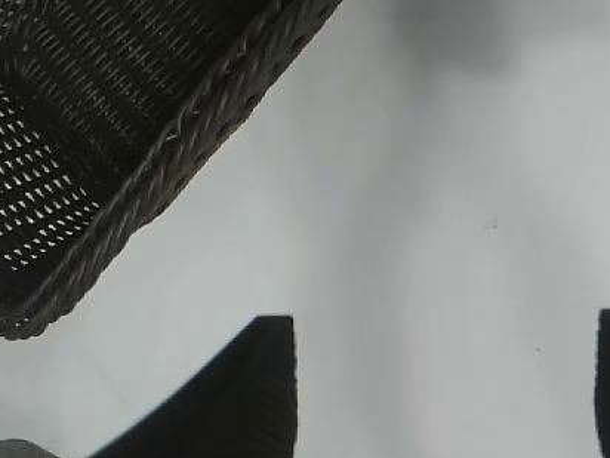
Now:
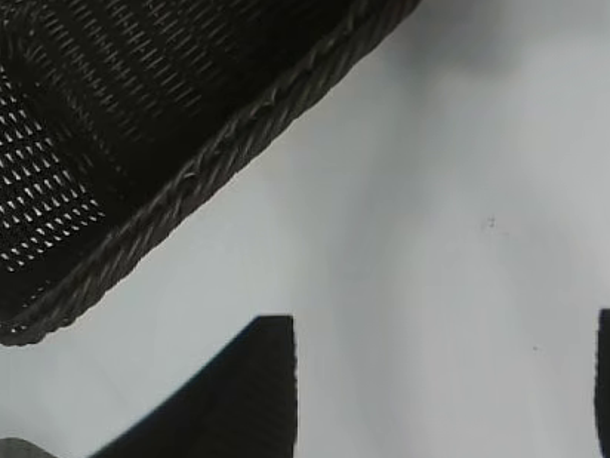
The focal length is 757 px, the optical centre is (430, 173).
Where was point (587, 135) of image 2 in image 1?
[587, 135]
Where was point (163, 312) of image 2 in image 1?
[165, 310]
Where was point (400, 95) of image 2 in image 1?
[400, 94]
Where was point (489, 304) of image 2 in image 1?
[489, 304]
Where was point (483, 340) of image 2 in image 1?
[483, 340]
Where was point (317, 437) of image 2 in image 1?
[318, 436]
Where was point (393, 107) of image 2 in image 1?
[393, 106]
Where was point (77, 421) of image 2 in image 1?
[80, 418]
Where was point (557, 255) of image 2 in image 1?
[557, 255]
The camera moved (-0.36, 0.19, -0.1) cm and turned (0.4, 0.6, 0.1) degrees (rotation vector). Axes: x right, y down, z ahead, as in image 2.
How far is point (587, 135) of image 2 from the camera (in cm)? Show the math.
Match in image 1: (587, 135)
Lens distortion: small
Without the rotation = (587, 135) rotated by (-0.4, -0.6, -0.1) degrees = (579, 140)
Disparity in x = 579 - 587 = -8 px, too small to triangulate
Depth by eye ≈ 30.4 cm
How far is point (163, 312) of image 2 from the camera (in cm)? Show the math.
Match in image 1: (165, 310)
Lens distortion: small
Without the rotation = (165, 310) rotated by (-0.4, -0.6, -0.1) degrees = (156, 316)
Disparity in x = 156 - 163 = -7 px, too small to triangulate
Depth by eye ≈ 37.7 cm
